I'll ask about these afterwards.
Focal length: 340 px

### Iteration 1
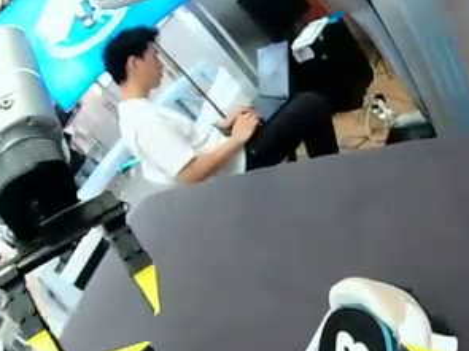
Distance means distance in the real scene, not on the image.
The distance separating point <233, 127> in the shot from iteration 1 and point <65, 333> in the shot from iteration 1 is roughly 97.6 cm.
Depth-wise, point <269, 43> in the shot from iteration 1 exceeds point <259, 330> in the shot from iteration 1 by 148.5 cm.

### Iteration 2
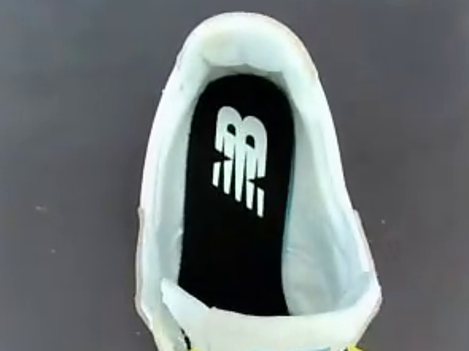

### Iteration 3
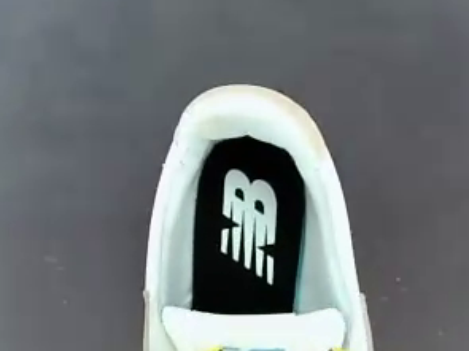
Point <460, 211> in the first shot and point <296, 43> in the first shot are 192.5 cm apart.
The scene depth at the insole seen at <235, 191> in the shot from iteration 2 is 18.4 cm.
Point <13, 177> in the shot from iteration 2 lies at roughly 23.8 cm from the camera.
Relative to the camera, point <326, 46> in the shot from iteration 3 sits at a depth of 23.9 cm.
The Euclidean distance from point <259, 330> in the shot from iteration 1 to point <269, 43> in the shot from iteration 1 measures 177.6 cm.
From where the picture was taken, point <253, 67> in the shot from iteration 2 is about 13.4 cm away.
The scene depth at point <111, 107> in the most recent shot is 24.7 cm.
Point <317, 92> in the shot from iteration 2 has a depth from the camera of 13.1 cm.
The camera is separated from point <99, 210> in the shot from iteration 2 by 22.9 cm.
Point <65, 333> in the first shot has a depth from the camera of 80.6 cm.
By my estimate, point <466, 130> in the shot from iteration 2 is 22.2 cm from the camera.
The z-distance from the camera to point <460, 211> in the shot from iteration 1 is 29.6 cm.
